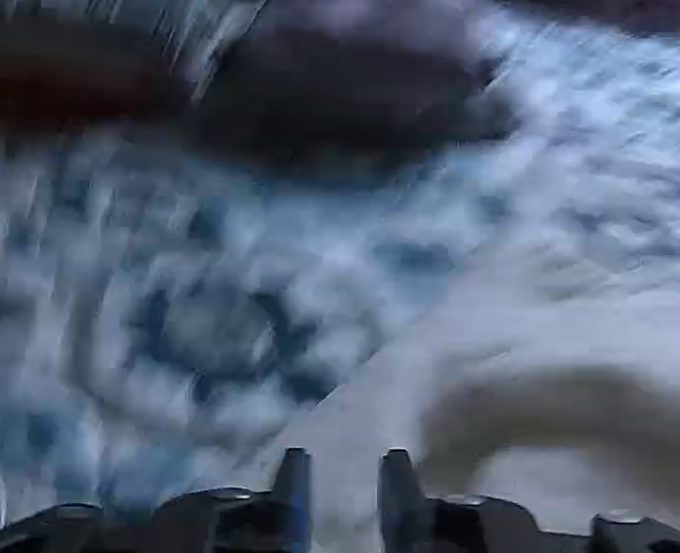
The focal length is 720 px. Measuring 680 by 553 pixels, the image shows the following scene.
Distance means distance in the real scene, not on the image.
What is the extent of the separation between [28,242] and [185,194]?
0.355 feet

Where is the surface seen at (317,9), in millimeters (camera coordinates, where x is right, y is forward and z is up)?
(-17, 537, 206)

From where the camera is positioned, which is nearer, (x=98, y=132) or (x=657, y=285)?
(x=657, y=285)

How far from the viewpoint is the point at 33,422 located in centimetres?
27.5

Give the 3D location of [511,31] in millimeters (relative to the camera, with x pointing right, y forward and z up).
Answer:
(252, 1013, 361)

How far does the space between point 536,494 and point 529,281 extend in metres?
0.120

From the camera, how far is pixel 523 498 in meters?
0.211

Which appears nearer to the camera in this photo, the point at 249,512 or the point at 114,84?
the point at 249,512

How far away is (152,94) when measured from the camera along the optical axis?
57.1 centimetres

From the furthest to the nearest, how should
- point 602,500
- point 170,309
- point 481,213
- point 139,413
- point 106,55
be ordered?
1. point 106,55
2. point 481,213
3. point 170,309
4. point 139,413
5. point 602,500

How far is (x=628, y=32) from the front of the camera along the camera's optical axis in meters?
1.083

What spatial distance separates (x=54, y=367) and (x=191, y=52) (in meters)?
0.335

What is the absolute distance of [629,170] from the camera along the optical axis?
52.9 centimetres

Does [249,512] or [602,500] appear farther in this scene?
[602,500]

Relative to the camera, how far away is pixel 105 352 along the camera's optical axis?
316 millimetres

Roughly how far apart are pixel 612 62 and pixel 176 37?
604mm

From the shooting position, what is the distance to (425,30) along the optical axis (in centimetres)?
52.0

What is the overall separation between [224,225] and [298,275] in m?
0.072

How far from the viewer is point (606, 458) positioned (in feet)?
0.714

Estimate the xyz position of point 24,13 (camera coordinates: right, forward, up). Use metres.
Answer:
(-0.248, 0.509, 0.208)

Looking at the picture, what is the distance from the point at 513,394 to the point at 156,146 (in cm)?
38.6

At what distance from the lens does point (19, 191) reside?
1.538ft

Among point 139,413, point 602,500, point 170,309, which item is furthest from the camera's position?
point 170,309
